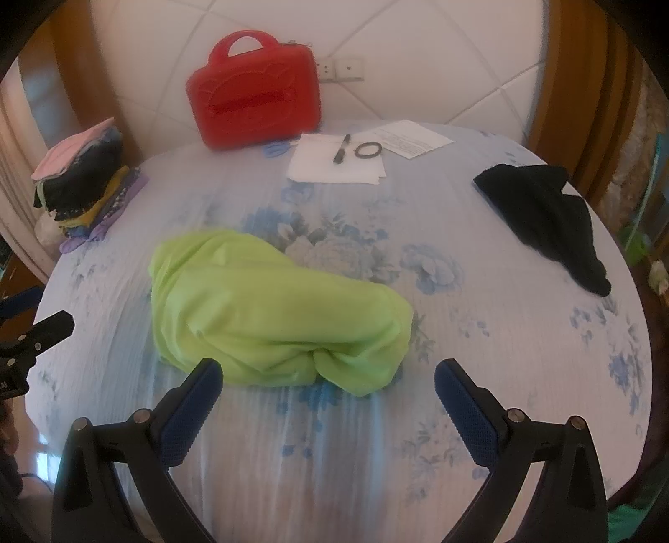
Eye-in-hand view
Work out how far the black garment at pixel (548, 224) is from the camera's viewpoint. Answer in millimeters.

About 277 mm

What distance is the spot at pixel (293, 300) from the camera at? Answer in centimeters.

About 23.1 cm

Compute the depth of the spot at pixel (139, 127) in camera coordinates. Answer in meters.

About 0.674 m

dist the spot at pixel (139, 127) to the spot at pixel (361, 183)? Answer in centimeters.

About 96.4 cm

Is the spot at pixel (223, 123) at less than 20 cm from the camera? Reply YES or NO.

NO

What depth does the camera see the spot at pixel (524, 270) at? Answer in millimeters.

About 288 mm

